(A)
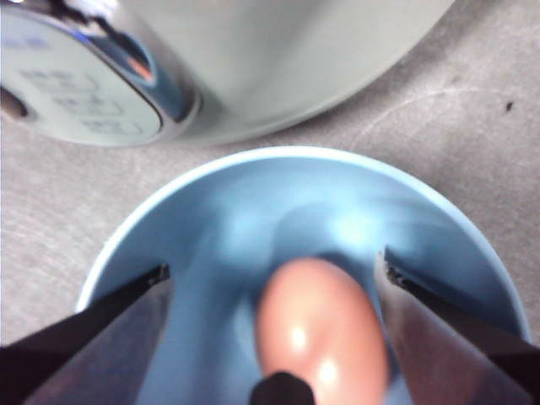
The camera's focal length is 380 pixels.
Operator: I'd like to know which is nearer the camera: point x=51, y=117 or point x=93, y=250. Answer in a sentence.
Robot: That's point x=51, y=117.
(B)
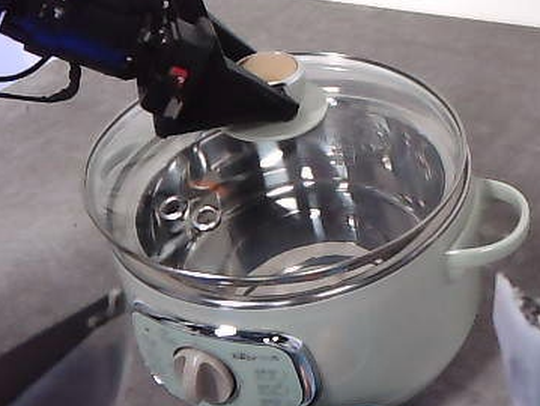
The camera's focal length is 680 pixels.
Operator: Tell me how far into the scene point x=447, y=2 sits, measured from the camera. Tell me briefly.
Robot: 33.8 in, roughly.
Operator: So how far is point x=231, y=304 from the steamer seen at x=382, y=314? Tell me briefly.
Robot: Approximately 3.2 in.
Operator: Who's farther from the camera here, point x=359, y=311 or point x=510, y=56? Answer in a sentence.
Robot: The farther one is point x=510, y=56.
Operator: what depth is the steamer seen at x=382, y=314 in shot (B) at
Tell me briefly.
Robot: Approximately 14.5 in.
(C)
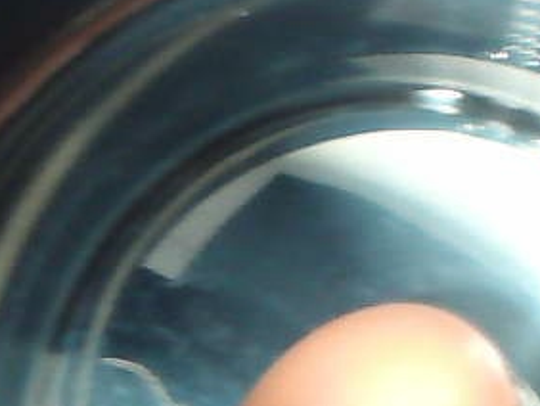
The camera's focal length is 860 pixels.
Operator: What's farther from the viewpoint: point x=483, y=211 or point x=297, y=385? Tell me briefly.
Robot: Looks like point x=483, y=211.
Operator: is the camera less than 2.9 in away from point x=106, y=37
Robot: no
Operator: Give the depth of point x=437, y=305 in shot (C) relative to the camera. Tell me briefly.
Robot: Maybe 6.9 in.
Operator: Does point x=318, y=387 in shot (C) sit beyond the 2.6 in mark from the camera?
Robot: yes
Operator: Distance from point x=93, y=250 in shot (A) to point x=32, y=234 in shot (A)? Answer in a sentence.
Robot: My estimate is 1.3 in.
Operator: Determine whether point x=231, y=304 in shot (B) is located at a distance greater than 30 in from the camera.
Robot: no
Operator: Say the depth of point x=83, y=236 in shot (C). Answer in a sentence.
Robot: I'd say 6.7 in.
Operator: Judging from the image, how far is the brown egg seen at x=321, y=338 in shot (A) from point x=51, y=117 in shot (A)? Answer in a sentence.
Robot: My estimate is 4.1 in.
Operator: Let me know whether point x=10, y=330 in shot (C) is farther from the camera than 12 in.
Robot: no
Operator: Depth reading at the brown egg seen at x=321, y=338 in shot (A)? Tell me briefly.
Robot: Roughly 4.7 in from the viewpoint.
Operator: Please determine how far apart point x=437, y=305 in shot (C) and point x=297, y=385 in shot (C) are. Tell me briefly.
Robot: roughly 2.8 in
